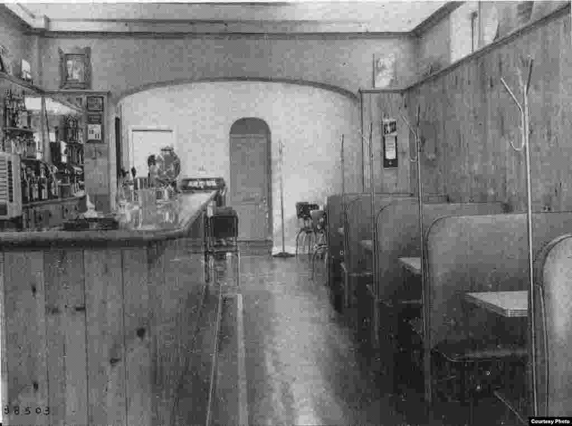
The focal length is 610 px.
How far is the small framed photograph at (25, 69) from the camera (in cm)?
832.0
